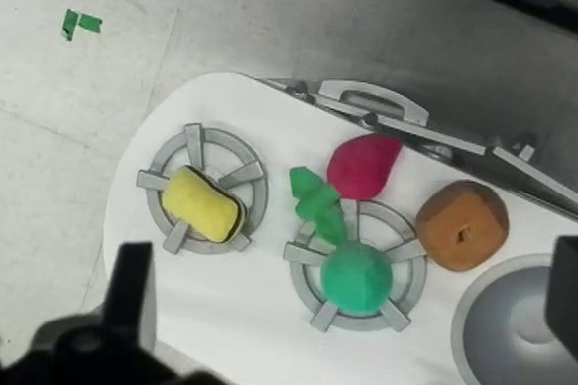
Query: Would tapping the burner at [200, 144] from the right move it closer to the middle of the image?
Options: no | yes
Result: no
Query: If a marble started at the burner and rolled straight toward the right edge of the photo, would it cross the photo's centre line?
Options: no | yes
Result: yes
